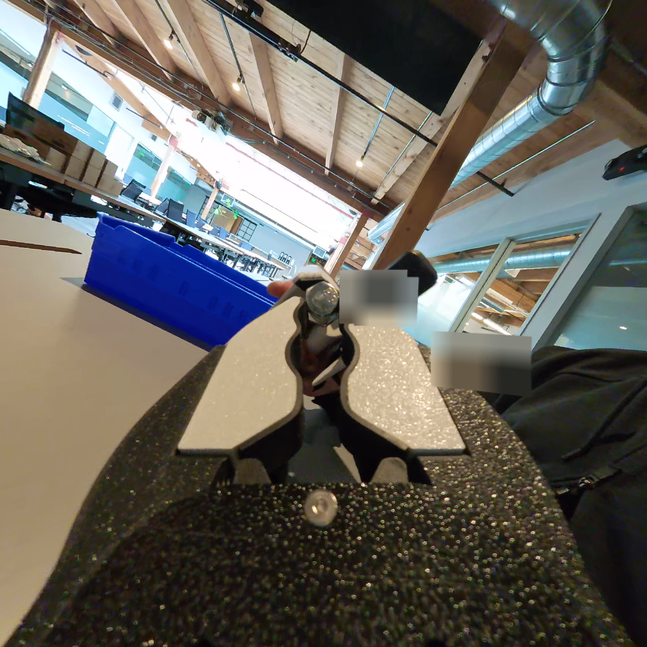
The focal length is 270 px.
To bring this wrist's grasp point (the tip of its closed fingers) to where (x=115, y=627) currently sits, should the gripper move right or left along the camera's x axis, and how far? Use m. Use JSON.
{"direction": "left", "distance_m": 0.028}

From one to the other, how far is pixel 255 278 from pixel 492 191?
11.334 ft

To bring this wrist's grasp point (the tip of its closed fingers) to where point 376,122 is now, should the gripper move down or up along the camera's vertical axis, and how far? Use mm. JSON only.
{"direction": "up", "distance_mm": 2922}

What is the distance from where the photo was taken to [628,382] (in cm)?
29.4

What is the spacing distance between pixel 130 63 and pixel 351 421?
302.17 inches

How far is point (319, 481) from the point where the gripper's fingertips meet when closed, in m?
0.20

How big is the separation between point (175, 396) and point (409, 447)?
0.208 ft

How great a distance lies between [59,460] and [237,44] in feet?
18.34

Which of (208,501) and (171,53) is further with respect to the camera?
(171,53)

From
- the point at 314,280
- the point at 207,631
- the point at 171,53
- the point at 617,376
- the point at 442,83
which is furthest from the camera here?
the point at 171,53

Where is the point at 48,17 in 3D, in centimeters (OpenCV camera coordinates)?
(-484.5, -537.9, 477.4)

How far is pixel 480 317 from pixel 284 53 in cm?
412.2

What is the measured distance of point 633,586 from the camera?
18.9 centimetres

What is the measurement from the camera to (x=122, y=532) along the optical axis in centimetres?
4.9

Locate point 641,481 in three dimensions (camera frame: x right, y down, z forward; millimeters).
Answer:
(264, 131, 225)

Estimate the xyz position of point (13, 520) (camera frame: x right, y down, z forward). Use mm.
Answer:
(-143, 91, 126)

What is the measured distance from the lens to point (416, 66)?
1.84 m

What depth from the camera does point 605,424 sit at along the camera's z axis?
0.886ft

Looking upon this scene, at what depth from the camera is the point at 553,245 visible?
9.192 feet

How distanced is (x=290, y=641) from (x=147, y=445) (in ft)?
0.16

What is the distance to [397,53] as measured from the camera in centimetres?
182.4

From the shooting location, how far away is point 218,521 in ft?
0.16

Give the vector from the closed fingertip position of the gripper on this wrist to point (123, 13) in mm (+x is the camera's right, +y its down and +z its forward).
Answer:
(-2928, -4539, 3837)

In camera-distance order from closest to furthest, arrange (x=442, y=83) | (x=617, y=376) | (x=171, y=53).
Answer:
(x=617, y=376) < (x=442, y=83) < (x=171, y=53)

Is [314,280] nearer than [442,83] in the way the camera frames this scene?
Yes

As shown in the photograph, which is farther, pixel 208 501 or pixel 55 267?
pixel 55 267

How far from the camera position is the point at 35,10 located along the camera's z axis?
4.74 metres
